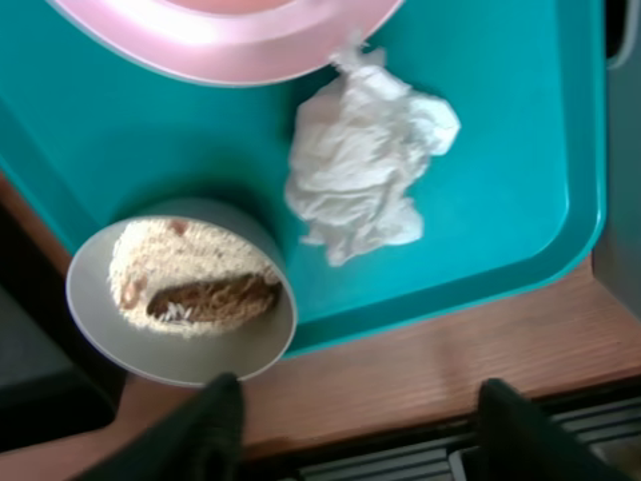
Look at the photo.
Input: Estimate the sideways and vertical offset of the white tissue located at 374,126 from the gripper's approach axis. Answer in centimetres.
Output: You'd move 0.6 cm right and 3.6 cm up.
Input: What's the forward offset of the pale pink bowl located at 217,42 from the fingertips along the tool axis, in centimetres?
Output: 13.9 cm ahead.
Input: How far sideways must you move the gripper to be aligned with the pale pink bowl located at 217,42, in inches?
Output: I'd say 2.5 in left.
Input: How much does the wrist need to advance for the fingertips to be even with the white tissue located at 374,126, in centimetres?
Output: 11.3 cm forward.
